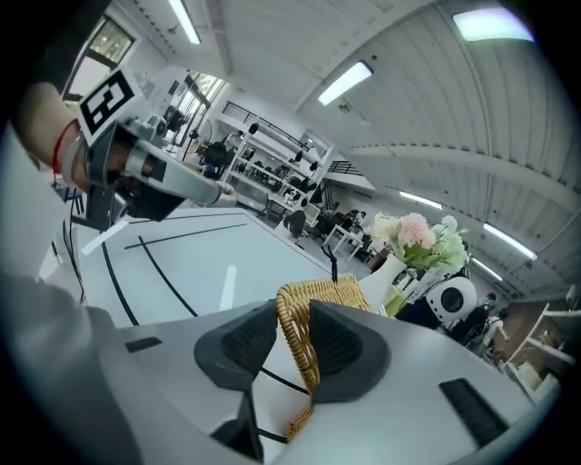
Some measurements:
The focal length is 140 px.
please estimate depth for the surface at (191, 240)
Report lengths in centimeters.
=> I'd say 28.1 cm.
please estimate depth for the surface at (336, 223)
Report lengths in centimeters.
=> I'd say 439.9 cm.
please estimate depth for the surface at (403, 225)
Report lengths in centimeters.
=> I'd say 27.0 cm.
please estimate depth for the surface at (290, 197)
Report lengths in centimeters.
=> I'd say 293.7 cm.
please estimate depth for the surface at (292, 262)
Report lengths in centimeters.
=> I'd say 46.7 cm.
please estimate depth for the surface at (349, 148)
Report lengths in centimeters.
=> I'd say 350.3 cm.
